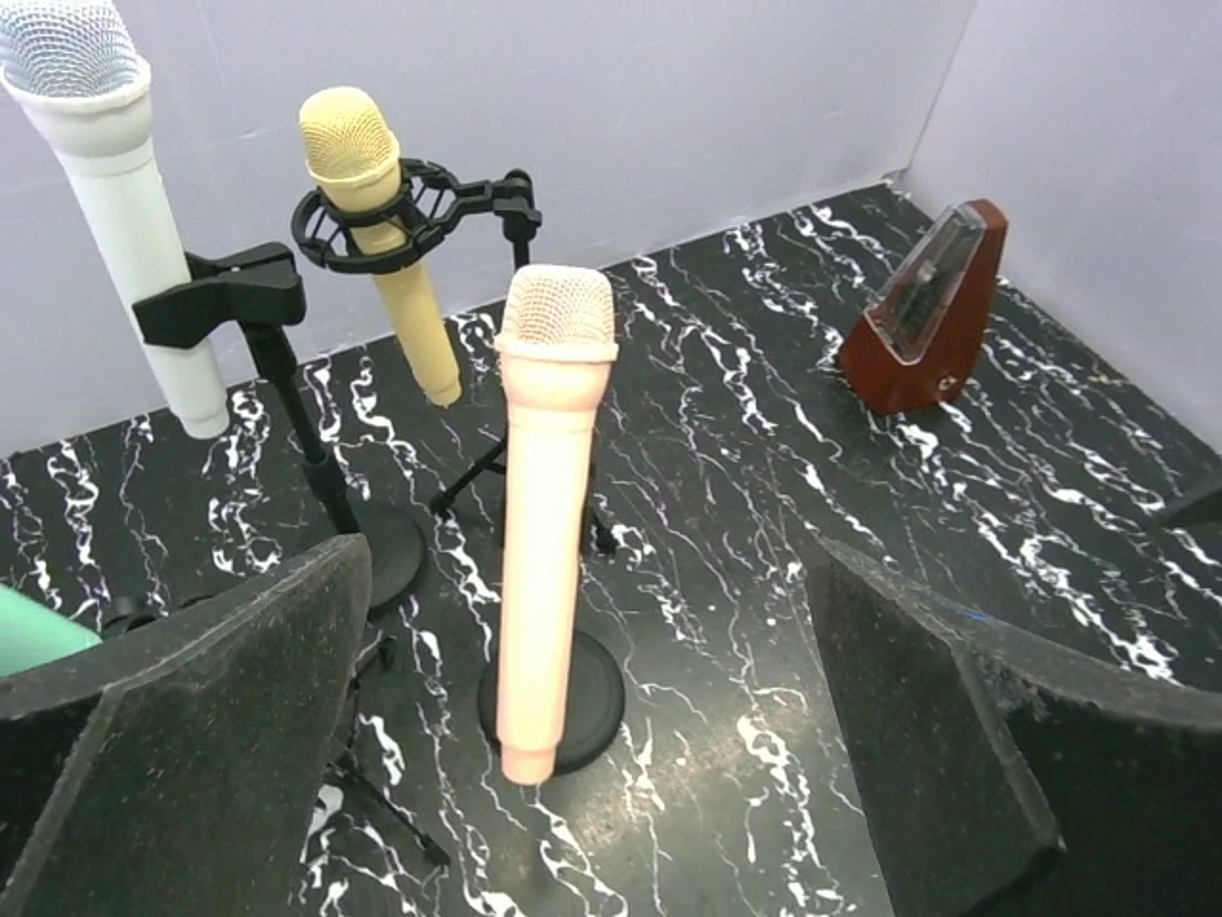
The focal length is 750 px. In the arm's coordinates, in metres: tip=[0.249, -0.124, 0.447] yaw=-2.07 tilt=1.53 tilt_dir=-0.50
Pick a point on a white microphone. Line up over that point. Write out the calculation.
White microphone: at (558, 348)
Going straight down, the gripper lands at: (556, 892)
Offset right in the picture ≈ -0.010 m
Offset up in the picture ≈ 0.133 m
Picture right, in the arm's axes = (cos(yaw), sin(yaw)) = (cos(-2.07), sin(-2.07)) = (-0.479, -0.878)
Picture up, in the arm's axes = (-sin(yaw), cos(yaw)) = (0.878, -0.479)
Move = offset right × picture right + offset up × picture up = -0.010 × (-0.479, -0.878) + 0.133 × (0.878, -0.479) = (0.122, -0.055) m
New position = tip + move = (0.249, -0.124) + (0.122, -0.055) = (0.371, -0.179) m
Distance to move = √(0.122² + (-0.055)²) = 0.134 m
Already lined up (within 0.02 m)? 0.134 ≥ 0.02, so no
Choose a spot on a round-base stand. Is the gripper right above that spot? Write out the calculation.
Round-base stand: at (596, 682)
Going straight down, the gripper lands at: (556, 892)
Offset right in the picture ≈ 0.025 m
Offset up in the picture ≈ 0.141 m
Picture right, in the arm's axes = (cos(yaw), sin(yaw)) = (cos(-2.07), sin(-2.07)) = (-0.479, -0.878)
Picture up, in the arm's axes = (-sin(yaw), cos(yaw)) = (0.878, -0.479)
Move = offset right × picture right + offset up × picture up = 0.025 × (-0.479, -0.878) + 0.141 × (0.878, -0.479) = (0.112, -0.089) m
New position = tip + move = (0.249, -0.124) + (0.112, -0.089) = (0.361, -0.213) m
Distance to move = √(0.112² + (-0.089)²) = 0.143 m
Lined up (within 0.02 m)? 0.143 ≥ 0.02, so no
